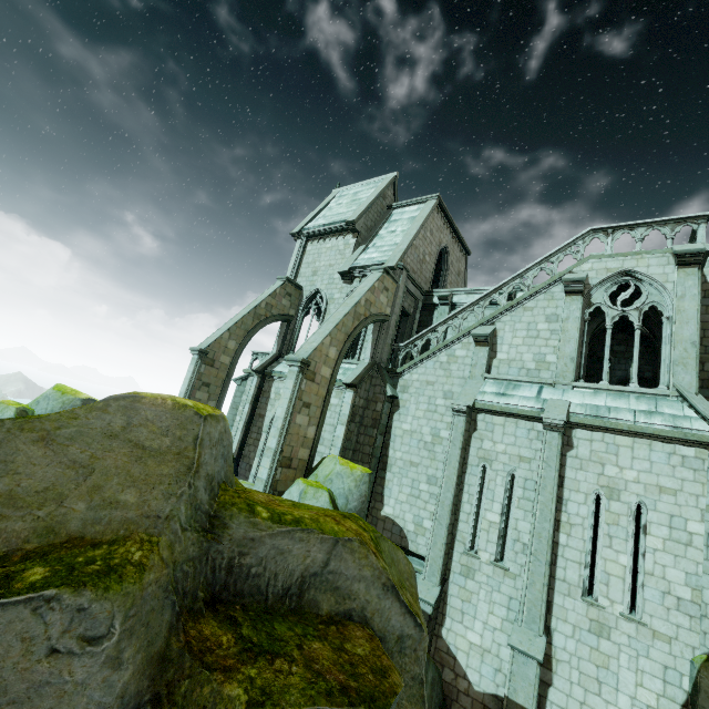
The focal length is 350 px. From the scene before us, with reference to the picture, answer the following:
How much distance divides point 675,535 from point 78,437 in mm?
13884

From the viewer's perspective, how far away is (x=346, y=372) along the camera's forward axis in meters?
17.5

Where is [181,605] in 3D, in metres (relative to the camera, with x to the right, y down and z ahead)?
(-2.22, 3.21, 4.53)

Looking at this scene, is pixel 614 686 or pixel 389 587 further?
pixel 614 686

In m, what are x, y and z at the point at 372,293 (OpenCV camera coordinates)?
(0.86, -2.88, 16.59)

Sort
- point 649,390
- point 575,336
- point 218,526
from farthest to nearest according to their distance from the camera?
point 575,336
point 649,390
point 218,526

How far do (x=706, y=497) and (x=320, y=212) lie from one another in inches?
952

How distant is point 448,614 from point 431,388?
27.3 feet

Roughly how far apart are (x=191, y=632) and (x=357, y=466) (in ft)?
30.1

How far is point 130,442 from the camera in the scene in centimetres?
507

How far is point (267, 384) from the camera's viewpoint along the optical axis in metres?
20.3

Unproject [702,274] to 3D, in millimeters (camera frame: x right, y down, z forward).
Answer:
(13798, -3181, 14039)

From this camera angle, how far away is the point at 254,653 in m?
4.32

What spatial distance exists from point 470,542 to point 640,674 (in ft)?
16.2

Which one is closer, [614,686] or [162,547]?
[162,547]

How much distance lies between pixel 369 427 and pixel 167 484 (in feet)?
39.5

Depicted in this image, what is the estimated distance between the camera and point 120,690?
3.33 m

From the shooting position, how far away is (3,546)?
12.9ft

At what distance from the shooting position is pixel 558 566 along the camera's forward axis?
1075 centimetres

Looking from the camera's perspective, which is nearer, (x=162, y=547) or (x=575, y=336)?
(x=162, y=547)

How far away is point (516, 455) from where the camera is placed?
487 inches

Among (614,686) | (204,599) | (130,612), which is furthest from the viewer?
(614,686)

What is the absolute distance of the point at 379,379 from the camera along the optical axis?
17.0 meters
